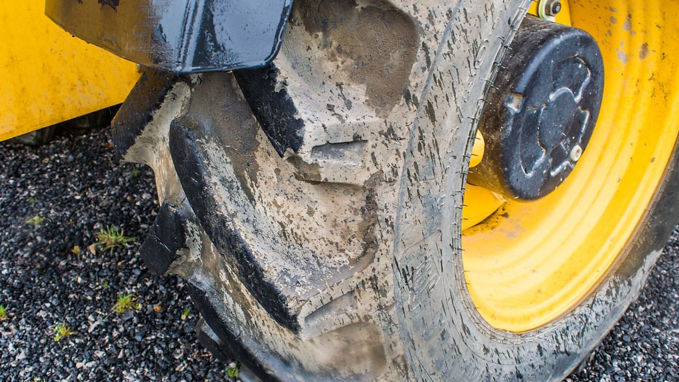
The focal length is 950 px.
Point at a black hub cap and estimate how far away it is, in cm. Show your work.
Location: (540, 110)
Edges: (509, 197), (568, 27)
Apparent size = √((568 − 509)² + (197 − 27)²) = 180 px
Actual size ≈ 22.5 cm
Depth = focal length × actual size / apparent size = 950 × 22.5 / 180 = 118.8 cm
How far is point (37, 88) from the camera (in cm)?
137.2
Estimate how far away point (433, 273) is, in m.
1.067
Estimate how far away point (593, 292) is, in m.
1.388
